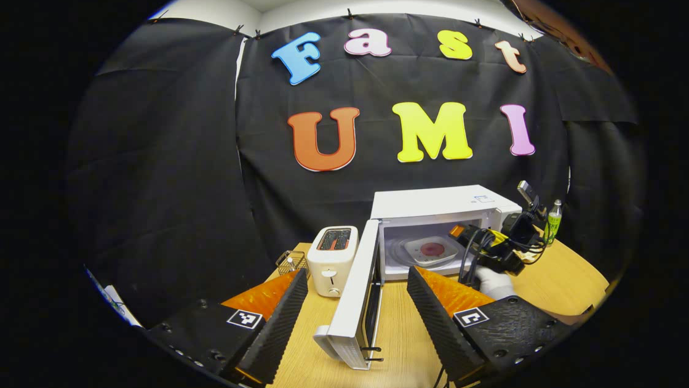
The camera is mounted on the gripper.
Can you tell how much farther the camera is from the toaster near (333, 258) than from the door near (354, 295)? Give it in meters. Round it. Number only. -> 0.23
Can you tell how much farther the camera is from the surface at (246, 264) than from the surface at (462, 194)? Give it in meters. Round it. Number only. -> 0.26
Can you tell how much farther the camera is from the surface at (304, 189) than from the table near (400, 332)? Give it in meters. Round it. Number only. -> 0.49
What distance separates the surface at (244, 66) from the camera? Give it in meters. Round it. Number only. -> 0.70
